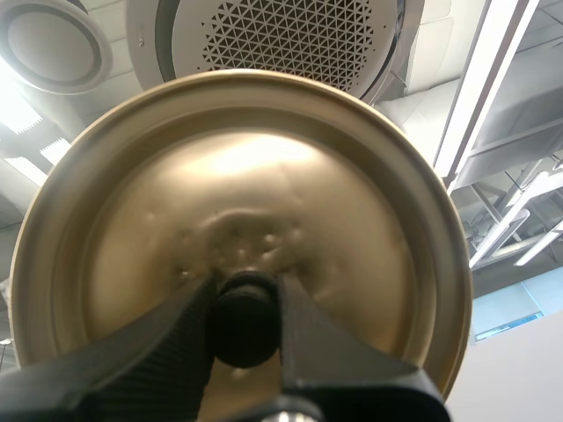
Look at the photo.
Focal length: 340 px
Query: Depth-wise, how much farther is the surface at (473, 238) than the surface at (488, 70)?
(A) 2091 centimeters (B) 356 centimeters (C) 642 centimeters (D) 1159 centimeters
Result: (B) 356 centimeters
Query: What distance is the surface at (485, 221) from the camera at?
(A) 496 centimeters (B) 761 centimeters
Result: (A) 496 centimeters
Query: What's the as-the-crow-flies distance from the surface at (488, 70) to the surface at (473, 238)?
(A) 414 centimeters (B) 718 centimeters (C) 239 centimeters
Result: (A) 414 centimeters
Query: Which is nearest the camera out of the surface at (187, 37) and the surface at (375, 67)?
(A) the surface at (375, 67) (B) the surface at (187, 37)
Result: (B) the surface at (187, 37)
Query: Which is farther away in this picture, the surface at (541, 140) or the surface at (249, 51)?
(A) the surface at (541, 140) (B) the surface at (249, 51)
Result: (A) the surface at (541, 140)
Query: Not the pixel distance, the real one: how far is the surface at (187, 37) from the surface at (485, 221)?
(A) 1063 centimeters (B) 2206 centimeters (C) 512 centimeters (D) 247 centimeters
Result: (C) 512 centimeters
